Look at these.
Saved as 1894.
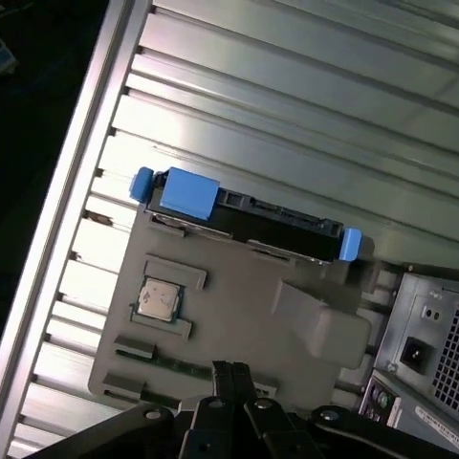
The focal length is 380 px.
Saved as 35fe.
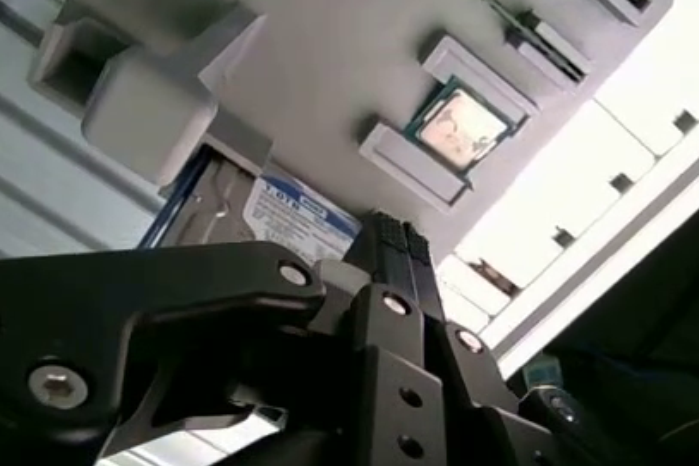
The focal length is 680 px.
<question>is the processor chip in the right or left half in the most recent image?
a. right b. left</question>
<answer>a. right</answer>
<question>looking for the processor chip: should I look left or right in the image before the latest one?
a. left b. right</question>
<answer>a. left</answer>
